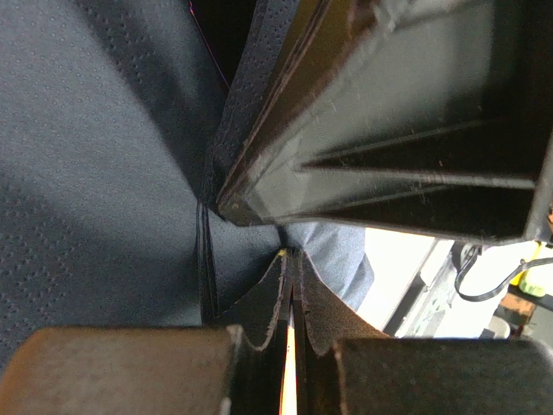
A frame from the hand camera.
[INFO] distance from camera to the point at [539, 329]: 356.6cm.
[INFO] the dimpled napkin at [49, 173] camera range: 8.0cm.
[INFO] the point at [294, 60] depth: 7.3cm.
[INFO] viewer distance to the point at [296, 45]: 7.4cm.
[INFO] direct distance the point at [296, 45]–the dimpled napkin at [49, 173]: 5.8cm.
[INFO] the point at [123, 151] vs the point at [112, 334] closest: The point at [112, 334].
